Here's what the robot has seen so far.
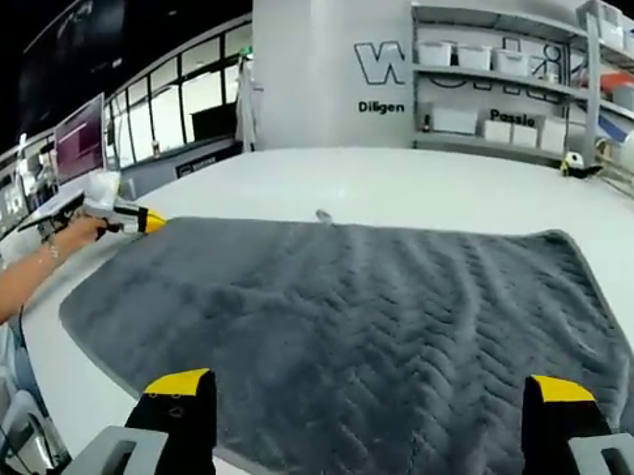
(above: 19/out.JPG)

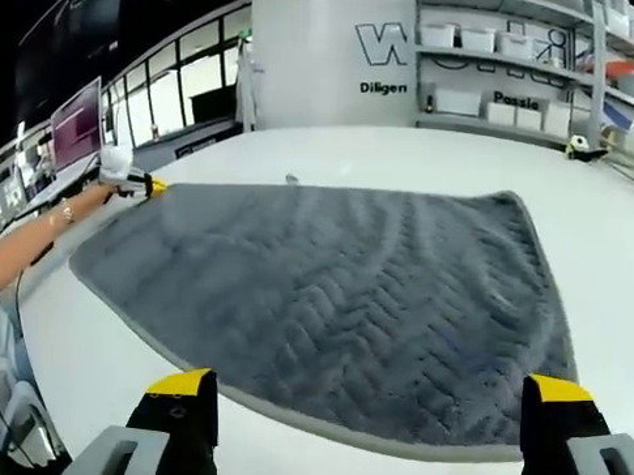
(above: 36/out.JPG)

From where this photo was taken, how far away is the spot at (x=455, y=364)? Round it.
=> Maybe 14cm.
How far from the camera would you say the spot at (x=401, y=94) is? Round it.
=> Looks like 231cm.
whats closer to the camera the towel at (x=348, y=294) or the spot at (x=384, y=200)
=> The towel at (x=348, y=294) sits closer.
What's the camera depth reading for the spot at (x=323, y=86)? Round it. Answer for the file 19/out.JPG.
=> Somewhere near 249cm.
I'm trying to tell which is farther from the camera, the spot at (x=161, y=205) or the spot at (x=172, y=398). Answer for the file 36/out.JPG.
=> That's the spot at (x=161, y=205).
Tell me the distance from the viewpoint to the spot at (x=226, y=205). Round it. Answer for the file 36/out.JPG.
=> 42cm from the camera.
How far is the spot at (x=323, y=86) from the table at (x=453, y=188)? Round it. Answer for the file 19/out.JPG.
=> It comes to 242cm.
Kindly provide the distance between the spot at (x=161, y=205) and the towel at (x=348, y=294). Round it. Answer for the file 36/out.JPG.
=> Straight line: 45cm.
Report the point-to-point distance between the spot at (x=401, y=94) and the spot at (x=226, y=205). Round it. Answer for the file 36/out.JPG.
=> 249cm
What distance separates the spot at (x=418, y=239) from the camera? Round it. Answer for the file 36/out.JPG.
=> 27cm from the camera.
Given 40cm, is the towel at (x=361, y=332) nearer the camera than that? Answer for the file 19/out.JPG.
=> Yep.
